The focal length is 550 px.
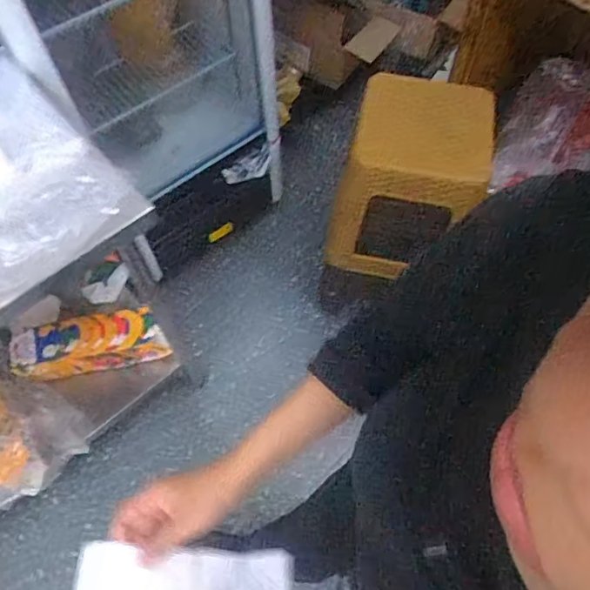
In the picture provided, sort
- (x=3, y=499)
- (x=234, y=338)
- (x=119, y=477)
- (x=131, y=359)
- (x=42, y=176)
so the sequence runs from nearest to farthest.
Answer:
(x=42, y=176)
(x=3, y=499)
(x=131, y=359)
(x=119, y=477)
(x=234, y=338)

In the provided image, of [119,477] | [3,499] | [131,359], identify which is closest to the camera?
[3,499]

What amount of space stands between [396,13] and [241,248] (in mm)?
841

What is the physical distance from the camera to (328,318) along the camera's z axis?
4.823 feet

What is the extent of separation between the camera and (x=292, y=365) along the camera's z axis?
153.9 centimetres

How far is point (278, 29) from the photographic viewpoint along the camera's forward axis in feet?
4.871

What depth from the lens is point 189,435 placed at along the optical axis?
146.1 cm

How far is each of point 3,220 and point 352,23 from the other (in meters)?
1.202

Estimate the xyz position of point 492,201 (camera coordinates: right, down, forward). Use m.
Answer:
(0.502, -0.238, 1.390)

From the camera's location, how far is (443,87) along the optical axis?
1.149 metres

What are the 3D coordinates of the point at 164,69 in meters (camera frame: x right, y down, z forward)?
(-0.299, -0.516, 1.246)

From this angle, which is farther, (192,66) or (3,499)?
(192,66)

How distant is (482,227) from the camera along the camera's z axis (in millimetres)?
1393

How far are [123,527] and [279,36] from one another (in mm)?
1382

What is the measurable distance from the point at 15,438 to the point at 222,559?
2.647ft

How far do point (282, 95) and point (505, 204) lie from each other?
756mm

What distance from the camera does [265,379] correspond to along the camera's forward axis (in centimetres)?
151.2

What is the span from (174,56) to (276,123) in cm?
47.2

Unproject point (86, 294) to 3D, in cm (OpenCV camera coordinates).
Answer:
(-53.4, -0.1, 140.0)

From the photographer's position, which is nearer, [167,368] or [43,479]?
[43,479]

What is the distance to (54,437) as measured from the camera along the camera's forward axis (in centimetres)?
118.0

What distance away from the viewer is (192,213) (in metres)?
1.473

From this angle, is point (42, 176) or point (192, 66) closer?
point (42, 176)
